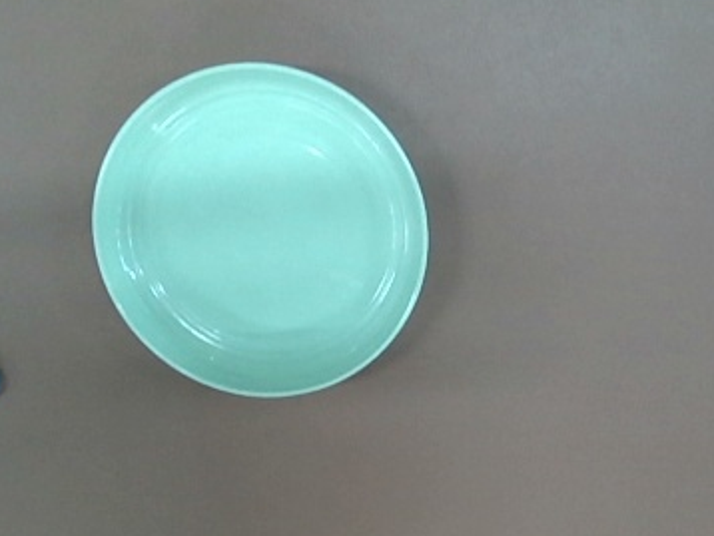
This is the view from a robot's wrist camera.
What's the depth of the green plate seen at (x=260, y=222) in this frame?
It's about 477 millimeters away.
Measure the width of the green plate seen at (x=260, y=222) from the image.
I'd estimate 196 millimeters.
